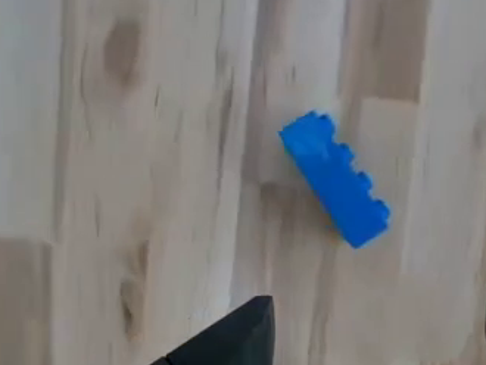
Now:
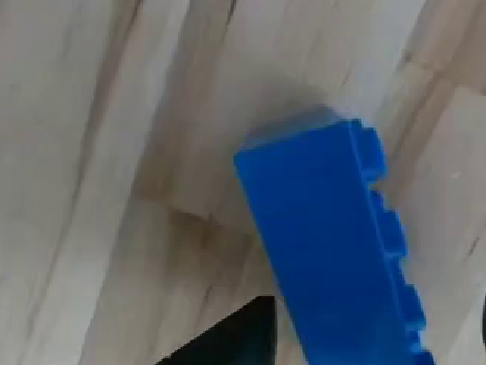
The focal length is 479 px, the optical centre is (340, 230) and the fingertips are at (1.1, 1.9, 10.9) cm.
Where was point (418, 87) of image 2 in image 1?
[347, 104]
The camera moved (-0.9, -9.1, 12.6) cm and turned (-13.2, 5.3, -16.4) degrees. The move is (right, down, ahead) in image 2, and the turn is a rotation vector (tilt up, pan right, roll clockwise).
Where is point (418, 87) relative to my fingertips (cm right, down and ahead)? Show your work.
Match in image 1: (347, 104)
Lens distortion: small
With the camera's turn undone = (347, 104) rotated by (13.2, -5.3, 16.4) degrees = (357, -21)
Disparity in y = -21 - 87 = -108 px
Pixels from centre = -21 - 230 = -251 px
Depth = (focal length * move down - pixels from centre * move ahead) / disparity = (479 * (-9.1) - (-251) * 12.6) / (-108) = (-4358.9 - (-3162.6)) / (-108) = -1196.3 / (-108) = 11.1 cm
Right of the camera = (x - centre x) * depth / focal length = (418 - 340) * 11.1 / 479 = 1.8 cm
Down from the camera = (y - centre y) * depth / focal length = (87 - 230) * 11.1 / 479 = -3.3 cm
From the fingertips = (right, down, depth) - fingertips = (1.8, -3.3, 11.1) - (1.1, 1.9, 10.9) = (0.7, -5.2, 0.2) cm
Would the fingertips close on that exact spot? no
